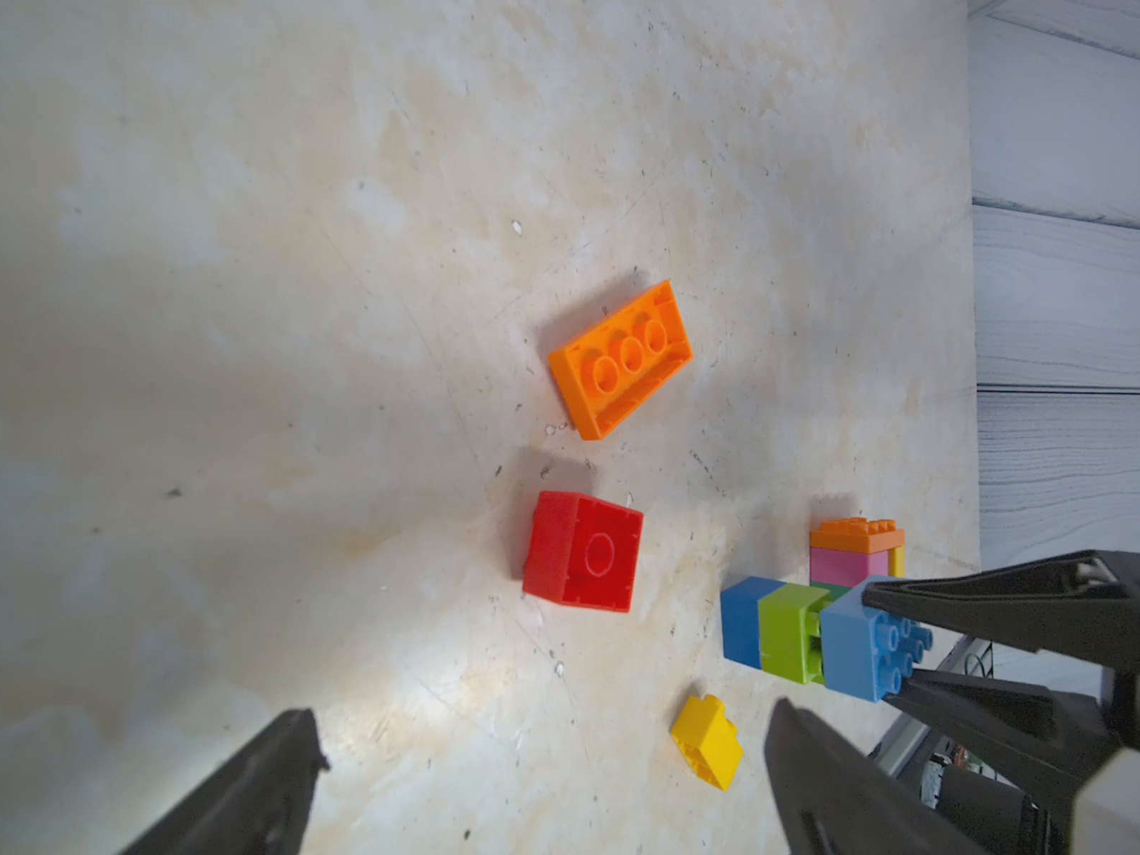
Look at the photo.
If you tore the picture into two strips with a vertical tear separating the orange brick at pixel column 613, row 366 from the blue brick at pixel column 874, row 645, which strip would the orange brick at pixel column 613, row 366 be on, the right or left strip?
left

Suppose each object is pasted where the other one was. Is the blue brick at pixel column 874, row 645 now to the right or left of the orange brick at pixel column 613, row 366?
left

